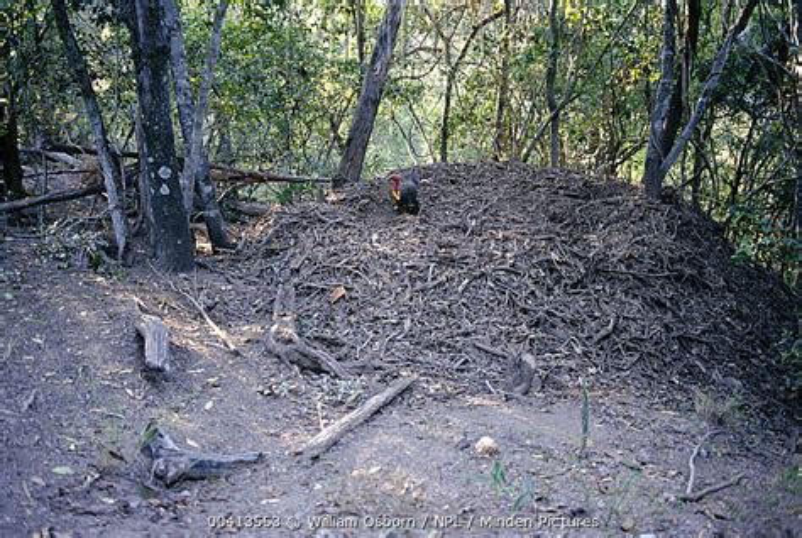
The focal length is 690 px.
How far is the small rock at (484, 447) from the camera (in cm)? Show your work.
Opposite edges: (473, 446), (498, 446)
Real size ≈ 13.8 cm
Size in pixels = 498 - 473 = 25 px
Depth = focal length * real size / size in pixels = 690 * 13.8 / 25 = 380.9 cm
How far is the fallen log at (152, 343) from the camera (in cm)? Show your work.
Opposite edges: (148, 314), (161, 372)
Real size ≈ 40.4 cm
Size in pixels = sqrt((161 - 148)^2 + (372 - 314)^2) = 59 px
Depth = focal length * real size / size in pixels = 690 * 40.4 / 59 = 472.5 cm
